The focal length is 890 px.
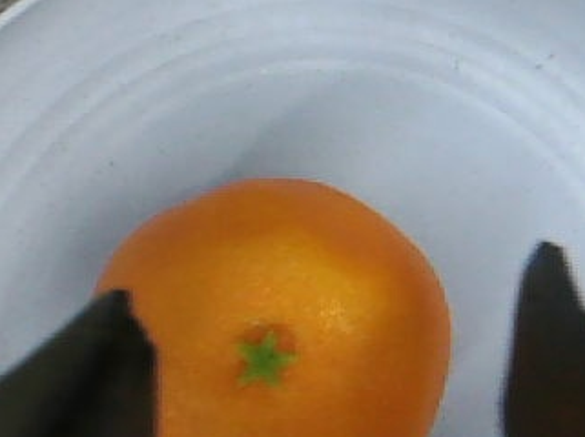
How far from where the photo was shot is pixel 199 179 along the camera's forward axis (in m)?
0.23

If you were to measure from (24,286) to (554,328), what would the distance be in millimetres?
155

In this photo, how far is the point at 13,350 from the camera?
0.737 feet

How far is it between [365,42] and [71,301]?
100mm

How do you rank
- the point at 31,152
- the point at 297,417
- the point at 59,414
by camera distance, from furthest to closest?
1. the point at 31,152
2. the point at 297,417
3. the point at 59,414

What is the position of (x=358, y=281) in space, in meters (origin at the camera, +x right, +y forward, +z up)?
(0.012, 0.168, -0.012)

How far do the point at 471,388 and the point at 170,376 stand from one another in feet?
0.31

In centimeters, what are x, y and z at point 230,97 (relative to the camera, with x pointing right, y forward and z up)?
(-1.6, 23.3, 3.2)

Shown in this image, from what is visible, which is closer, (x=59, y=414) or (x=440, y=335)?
(x=59, y=414)

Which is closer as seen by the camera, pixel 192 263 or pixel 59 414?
pixel 59 414

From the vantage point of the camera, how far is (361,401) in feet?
0.54

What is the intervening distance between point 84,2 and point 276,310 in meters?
0.10

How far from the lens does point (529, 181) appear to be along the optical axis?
23.5cm

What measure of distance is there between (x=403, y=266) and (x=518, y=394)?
6.2cm

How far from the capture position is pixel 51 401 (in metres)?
0.09

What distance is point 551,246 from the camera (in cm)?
12.6

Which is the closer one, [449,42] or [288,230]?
[288,230]

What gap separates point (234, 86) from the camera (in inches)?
9.15

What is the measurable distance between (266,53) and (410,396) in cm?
10.3

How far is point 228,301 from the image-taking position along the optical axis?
0.539 ft

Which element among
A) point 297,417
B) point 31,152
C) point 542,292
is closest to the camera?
point 542,292

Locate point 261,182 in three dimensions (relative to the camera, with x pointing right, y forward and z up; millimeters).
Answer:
(-6, 184, 7)

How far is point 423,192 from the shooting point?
0.771 feet
